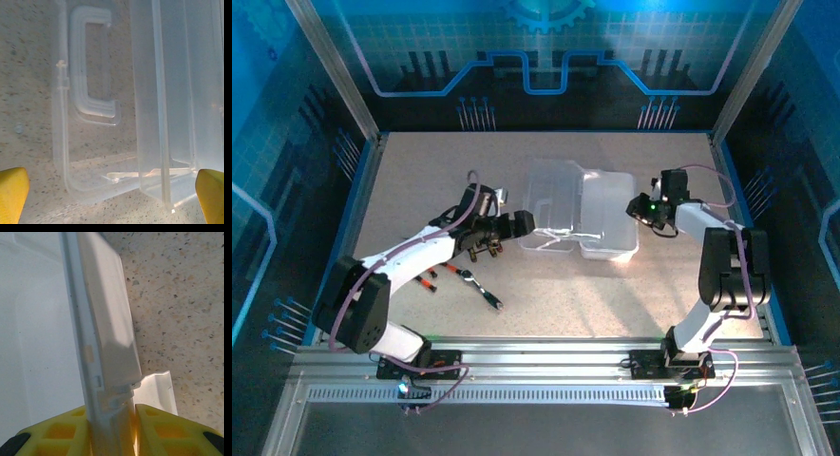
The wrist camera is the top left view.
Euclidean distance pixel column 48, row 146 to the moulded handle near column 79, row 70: 9.0 cm.
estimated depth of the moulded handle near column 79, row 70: 20.5 cm.
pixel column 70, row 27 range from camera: 20.2 cm.
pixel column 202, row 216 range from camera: 33.3 cm.
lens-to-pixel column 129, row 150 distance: 24.0 cm.
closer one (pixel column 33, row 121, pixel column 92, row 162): Pixel column 33, row 121.
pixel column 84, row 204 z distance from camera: 19.9 cm.
